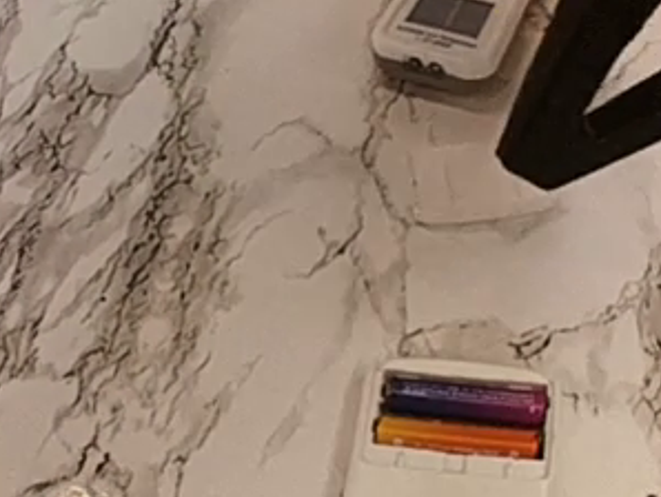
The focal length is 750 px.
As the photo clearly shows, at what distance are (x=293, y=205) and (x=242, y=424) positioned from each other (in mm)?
81

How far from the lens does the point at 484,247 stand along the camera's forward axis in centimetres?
24.1

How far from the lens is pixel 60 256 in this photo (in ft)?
0.837

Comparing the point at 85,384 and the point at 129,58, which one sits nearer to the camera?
the point at 85,384

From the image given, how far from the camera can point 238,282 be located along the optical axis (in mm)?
243

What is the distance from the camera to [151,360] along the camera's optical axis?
230mm

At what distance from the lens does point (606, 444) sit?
199 mm

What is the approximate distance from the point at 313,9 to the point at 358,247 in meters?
0.127

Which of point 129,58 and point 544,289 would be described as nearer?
point 544,289

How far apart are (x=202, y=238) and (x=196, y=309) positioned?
28mm

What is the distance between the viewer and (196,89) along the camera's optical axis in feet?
0.972

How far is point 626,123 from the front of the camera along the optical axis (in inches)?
5.02

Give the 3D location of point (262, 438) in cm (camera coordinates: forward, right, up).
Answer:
(21.2, -1.9, -5.5)

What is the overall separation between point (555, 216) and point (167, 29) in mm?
188

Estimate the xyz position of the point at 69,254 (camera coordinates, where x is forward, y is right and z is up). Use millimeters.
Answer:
(256, -92, -3)

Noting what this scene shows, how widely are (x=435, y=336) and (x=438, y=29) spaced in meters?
0.117

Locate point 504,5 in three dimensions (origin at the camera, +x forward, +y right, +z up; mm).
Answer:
(274, 68, 93)

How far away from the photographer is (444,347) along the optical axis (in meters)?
0.223

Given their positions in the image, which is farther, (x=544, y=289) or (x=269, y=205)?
(x=269, y=205)

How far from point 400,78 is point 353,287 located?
9.5 cm

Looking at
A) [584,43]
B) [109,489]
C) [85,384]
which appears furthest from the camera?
[85,384]

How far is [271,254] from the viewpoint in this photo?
0.248m

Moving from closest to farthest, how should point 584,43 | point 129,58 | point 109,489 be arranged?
point 584,43
point 109,489
point 129,58
